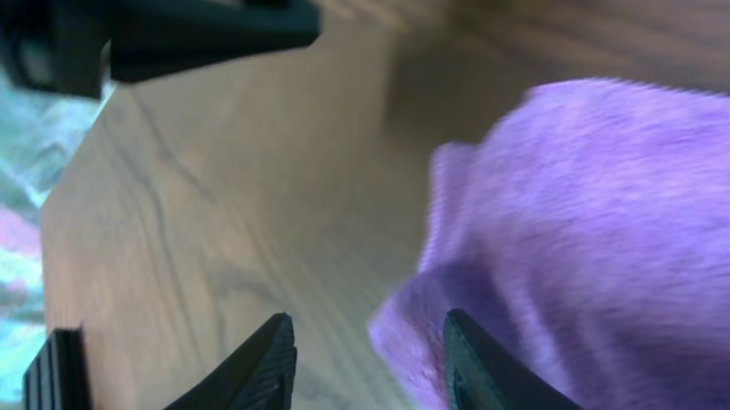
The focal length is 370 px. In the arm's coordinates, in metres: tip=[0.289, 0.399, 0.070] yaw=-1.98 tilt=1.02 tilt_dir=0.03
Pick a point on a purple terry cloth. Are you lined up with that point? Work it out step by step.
Purple terry cloth: at (576, 249)
Spot straight below the gripper: (468, 355)
Gap right in the picture: about 0.050 m
Gap up in the picture: about 0.025 m
Picture right, in the arm's axes = (cos(yaw), sin(yaw)) = (cos(-1.98), sin(-1.98)) = (-0.398, -0.917)
Picture up, in the arm's axes = (-sin(yaw), cos(yaw)) = (0.917, -0.398)
Move = gap right * picture right + gap up * picture up = 0.050 * (-0.398, -0.917) + 0.025 * (0.917, -0.398) = (0.003, -0.056) m
New position = tip + move = (0.289, 0.399) + (0.003, -0.056) = (0.292, 0.343) m
Length of the move = sqrt(0.003^2 + (-0.056)^2) = 0.056 m
Lined up (within 0.02 m)? 0.056 >= 0.02, so no
